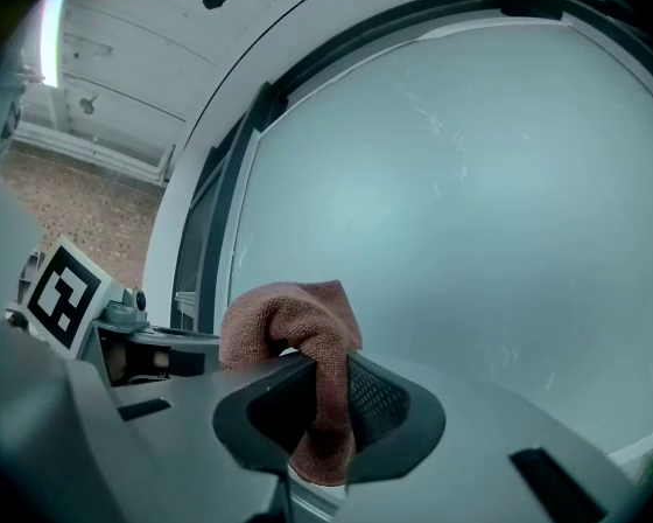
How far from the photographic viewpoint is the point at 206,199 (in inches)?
39.22

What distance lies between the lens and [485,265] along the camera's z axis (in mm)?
197

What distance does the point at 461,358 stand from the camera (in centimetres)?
19.2

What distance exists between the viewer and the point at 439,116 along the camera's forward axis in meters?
0.27

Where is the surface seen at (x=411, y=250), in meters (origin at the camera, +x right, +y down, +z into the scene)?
(0.140, -0.019, 0.272)

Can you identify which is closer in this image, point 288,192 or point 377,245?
point 377,245

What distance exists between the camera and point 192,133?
1234 mm

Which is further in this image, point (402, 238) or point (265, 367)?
point (402, 238)

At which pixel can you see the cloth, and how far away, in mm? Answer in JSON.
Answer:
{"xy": [294, 321], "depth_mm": 96}

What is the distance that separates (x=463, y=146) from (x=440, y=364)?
375 mm

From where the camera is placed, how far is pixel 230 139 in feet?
4.36

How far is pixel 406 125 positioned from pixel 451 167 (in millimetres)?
160

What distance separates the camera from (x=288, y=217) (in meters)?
0.50

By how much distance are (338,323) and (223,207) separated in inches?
30.48

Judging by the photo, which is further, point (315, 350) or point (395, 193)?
point (395, 193)

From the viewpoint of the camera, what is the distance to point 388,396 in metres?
0.06

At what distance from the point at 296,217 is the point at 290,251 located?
3.74 inches

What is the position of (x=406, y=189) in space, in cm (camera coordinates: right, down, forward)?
(14.7, -13.4, 29.4)
